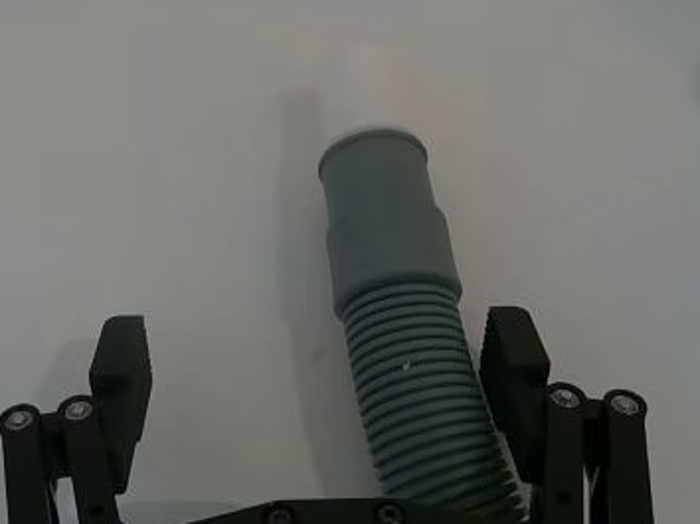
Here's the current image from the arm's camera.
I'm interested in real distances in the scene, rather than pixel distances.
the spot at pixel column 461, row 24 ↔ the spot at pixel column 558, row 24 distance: 28mm.
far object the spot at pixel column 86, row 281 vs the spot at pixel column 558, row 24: The spot at pixel column 558, row 24.
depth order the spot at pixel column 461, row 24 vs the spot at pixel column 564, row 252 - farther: The spot at pixel column 461, row 24.
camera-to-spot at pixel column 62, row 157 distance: 218mm.
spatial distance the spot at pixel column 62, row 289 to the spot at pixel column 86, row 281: 6mm.
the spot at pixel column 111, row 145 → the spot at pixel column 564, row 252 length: 127mm.
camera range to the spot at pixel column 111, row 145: 219mm.
